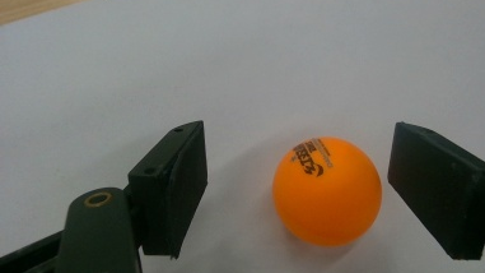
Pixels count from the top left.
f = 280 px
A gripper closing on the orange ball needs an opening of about 0.038 meters.
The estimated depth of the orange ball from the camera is 0.089 meters.
